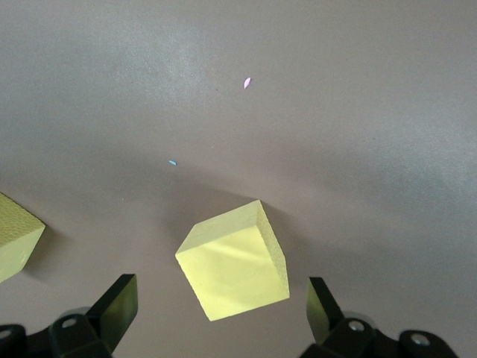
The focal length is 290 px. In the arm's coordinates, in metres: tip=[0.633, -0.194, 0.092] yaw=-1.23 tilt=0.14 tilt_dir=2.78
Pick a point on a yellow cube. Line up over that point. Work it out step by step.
Yellow cube: at (233, 259)
Where the gripper would land: (231, 260)
Gap right in the image ≈ 0.001 m
Gap up in the image ≈ 0.001 m
Image right, in the arm's axes = (cos(yaw), sin(yaw)) = (cos(-1.23), sin(-1.23)) = (0.334, -0.942)
Image up, in the arm's axes = (-sin(yaw), cos(yaw)) = (0.942, 0.334)
Move = gap right * image right + gap up * image up = 0.001 * (0.334, -0.942) + 0.001 * (0.942, 0.334) = (0.001, -0.001) m
Target = tip + move = (0.633, -0.194) + (0.001, -0.001) = (0.634, -0.195) m
Length of the move = sqrt(0.001^2 + (-0.001)^2) = 0.001 m
Lined up already (within 0.02 m)? 0.001 < 0.02, so yes
